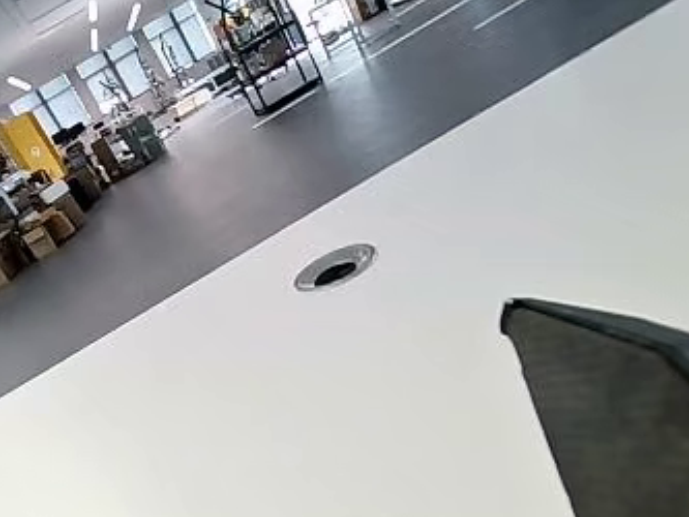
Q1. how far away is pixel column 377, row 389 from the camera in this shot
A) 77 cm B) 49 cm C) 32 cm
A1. C

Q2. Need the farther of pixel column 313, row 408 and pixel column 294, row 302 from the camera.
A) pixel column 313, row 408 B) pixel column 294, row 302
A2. B

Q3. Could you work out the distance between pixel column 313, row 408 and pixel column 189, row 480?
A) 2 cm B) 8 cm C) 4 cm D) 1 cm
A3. B

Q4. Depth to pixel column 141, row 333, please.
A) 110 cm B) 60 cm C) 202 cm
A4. B

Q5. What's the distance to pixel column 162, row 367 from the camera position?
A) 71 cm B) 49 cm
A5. B

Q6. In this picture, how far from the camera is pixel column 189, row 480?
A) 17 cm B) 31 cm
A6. B

